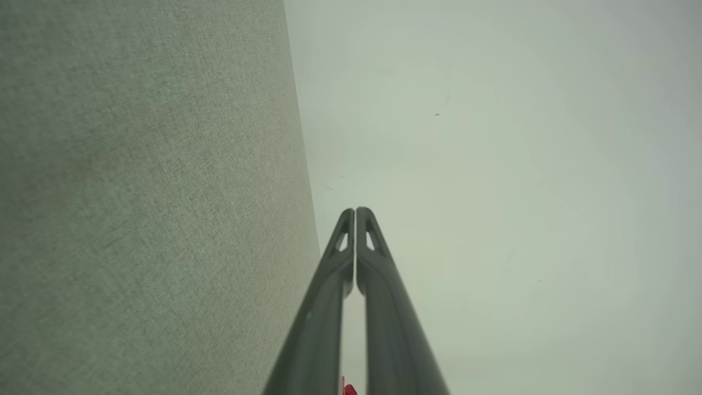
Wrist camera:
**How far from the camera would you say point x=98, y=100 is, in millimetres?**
125

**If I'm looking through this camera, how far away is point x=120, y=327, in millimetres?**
138

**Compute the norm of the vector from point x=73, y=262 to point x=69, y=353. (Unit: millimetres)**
43

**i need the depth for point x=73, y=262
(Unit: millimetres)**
117

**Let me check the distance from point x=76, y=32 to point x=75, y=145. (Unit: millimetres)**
53

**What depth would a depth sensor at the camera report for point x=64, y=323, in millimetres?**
113

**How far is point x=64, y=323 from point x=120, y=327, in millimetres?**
28

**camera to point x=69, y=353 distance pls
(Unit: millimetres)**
114

